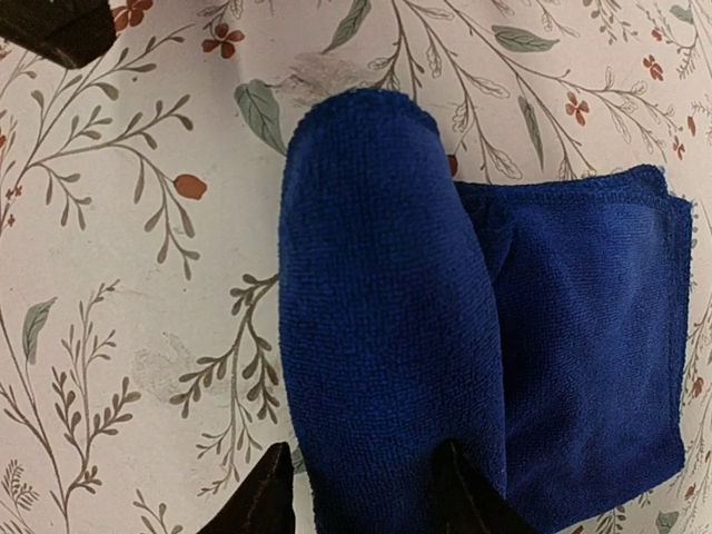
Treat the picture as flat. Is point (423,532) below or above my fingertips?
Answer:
Point (423,532) appears below the fingertips in the picture.
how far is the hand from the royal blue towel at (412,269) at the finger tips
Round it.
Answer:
It measures 6 centimetres.
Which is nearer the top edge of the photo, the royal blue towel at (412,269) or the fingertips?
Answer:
The royal blue towel at (412,269) is nearer the top of the photo than the fingertips.
